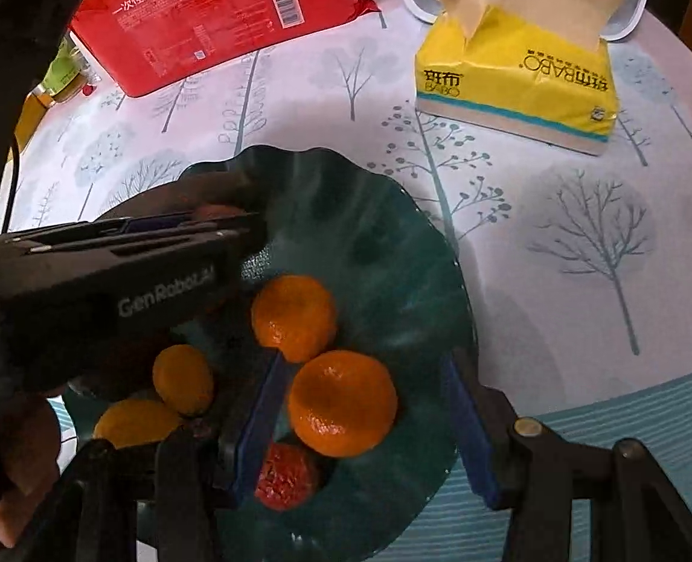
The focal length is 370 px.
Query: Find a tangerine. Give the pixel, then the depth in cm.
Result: 342,402, 13.6 cm
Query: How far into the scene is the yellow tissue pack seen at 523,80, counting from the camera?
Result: 17.6 cm
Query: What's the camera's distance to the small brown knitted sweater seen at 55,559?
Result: No small brown knitted sweater visible
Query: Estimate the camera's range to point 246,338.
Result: 18.9 cm
